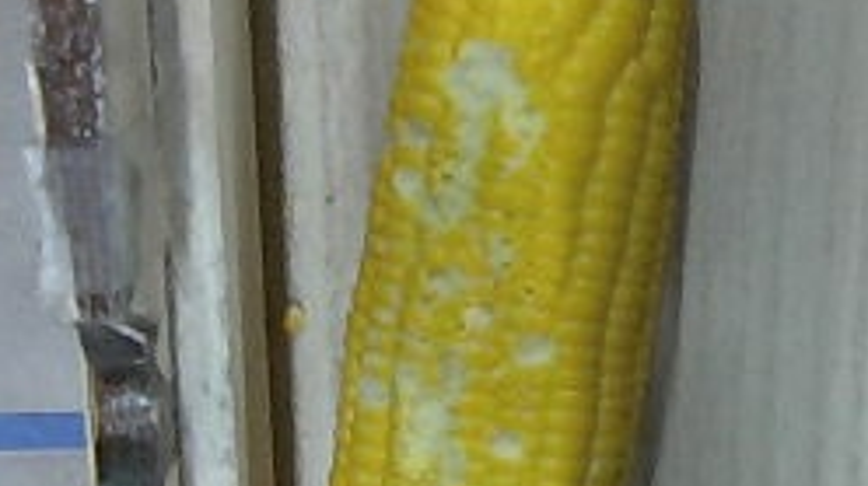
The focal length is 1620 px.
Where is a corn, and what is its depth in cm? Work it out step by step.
Position in the image: (526, 187)
Edges: (387, 145), (674, 190)
Span in the image = √((674 - 387)² + (190 - 145)²) = 291 px
True span ≈ 4.7 cm
Depth = focal length · true span / span in the image = 1620 · 4.7 / 291 = 26.2 cm
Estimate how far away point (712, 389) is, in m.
0.313
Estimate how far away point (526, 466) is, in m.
0.262
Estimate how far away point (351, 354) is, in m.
0.268
